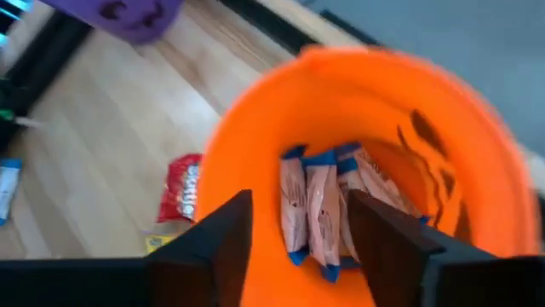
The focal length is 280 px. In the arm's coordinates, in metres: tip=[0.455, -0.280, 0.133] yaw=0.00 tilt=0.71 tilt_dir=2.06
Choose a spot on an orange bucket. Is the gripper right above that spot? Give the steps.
Orange bucket: pixel (373, 97)
Spot straight below the gripper: (351, 213)
Gap right in the image ≈ 0.028 m
Gap up in the image ≈ 0.062 m
Image right, in the arm's axes = (cos(yaw), sin(yaw)) = (cos(0.00), sin(0.00)) = (1.000, 0.000)
Image up, in the arm's axes = (-sin(yaw), cos(yaw)) = (0.000, 1.000)
Move = gap right * image right + gap up * image up = 0.028 * (1.000, 0.000) + 0.062 * (0.000, 1.000) = (0.028, 0.062) m
Goal = tip + move = (0.455, -0.280) + (0.028, 0.062) = (0.483, -0.218) m
Distance to move = sqrt(0.028^2 + 0.062^2) = 0.068 m
Lined up (within 0.02 m)? 0.068 >= 0.02, so no
